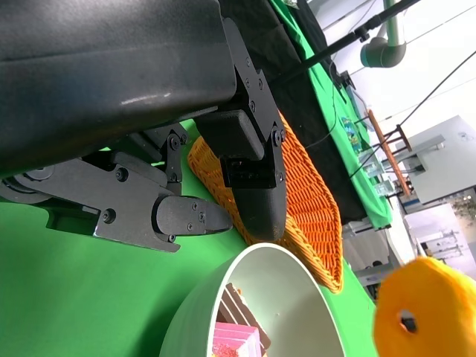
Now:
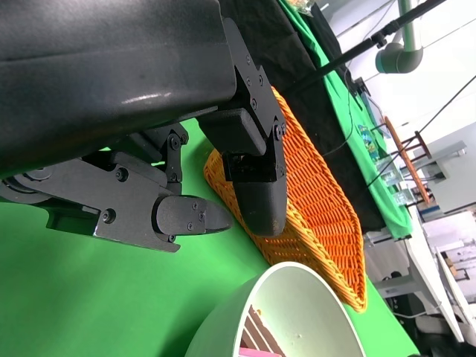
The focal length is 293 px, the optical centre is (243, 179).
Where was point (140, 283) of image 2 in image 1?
[124, 264]
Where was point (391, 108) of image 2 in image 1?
[375, 101]
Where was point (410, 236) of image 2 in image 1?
[389, 225]
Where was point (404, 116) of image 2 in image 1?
[387, 110]
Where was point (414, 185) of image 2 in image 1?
[395, 177]
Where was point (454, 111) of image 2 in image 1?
[435, 106]
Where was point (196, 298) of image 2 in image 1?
[179, 279]
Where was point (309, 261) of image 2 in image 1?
[288, 245]
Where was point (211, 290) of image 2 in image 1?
[194, 272]
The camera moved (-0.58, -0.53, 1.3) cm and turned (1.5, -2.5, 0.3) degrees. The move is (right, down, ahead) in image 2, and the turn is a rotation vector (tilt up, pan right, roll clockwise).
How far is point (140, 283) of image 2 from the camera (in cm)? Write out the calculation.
Match in image 1: (124, 264)
Lens distortion: small
Corrected for the turn = (124, 264) rotated by (-1.5, 2.5, -0.3) degrees = (138, 271)
Disparity in y = 271 - 283 = -12 px
Pixels from centre = 271 - 179 = 92 px
Depth = (focal length × move down - pixels from centre × move ahead) / disparity = (293 × (-0.53) - 92 × 1.3) / (-12) = (-155.29 - 119.6) / (-12) = -274.89 / (-12) = 22.9 cm
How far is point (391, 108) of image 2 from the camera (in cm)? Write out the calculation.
Match in image 1: (375, 101)
Lens distortion: small
Corrected for the turn = (375, 101) rotated by (-1.5, 2.5, -0.3) degrees = (389, 107)
Disparity in x = 389 - 391 = -2 px, too small to triangulate
Depth by eye ≈ 176.6 cm
